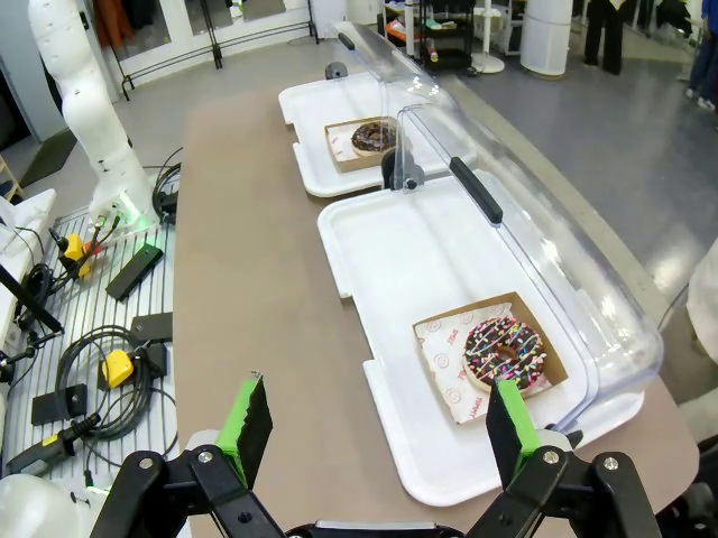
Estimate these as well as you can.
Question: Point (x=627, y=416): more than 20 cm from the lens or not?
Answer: Yes

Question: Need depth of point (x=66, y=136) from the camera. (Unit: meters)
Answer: Approx. 3.087 m

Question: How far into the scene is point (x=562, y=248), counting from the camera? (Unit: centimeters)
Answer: Approx. 32.6 cm

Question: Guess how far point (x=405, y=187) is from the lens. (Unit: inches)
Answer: Approx. 24.1 in

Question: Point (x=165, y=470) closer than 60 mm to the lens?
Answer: No

